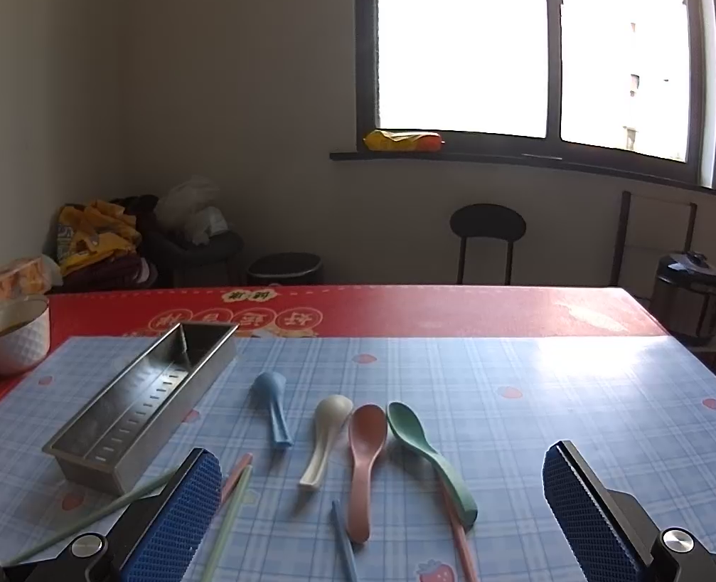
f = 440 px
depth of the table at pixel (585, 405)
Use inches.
Somewhere near 16.6 in.
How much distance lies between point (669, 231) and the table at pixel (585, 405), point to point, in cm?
About 140.2 cm.
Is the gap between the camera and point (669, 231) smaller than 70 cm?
no
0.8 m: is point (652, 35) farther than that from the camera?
yes
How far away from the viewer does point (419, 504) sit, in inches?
Maybe 12.4 in.
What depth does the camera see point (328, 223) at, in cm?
About 147.3 cm.
